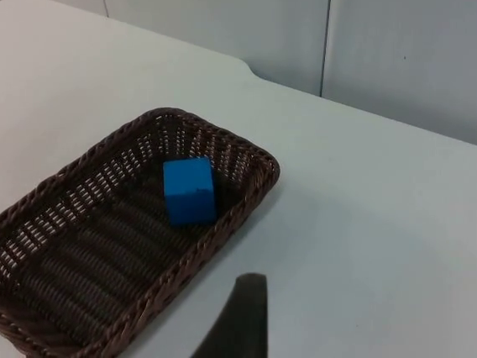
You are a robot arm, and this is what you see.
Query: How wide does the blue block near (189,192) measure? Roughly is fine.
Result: 5cm
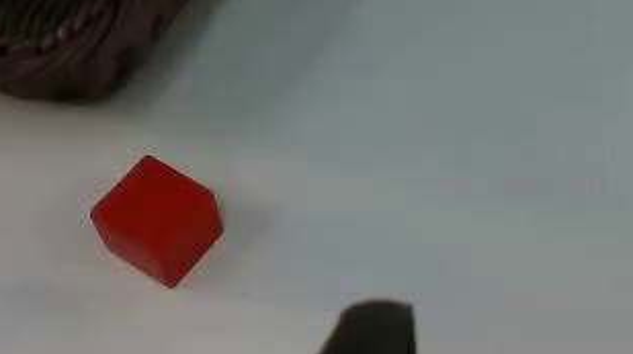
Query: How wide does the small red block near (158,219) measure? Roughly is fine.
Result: 4cm
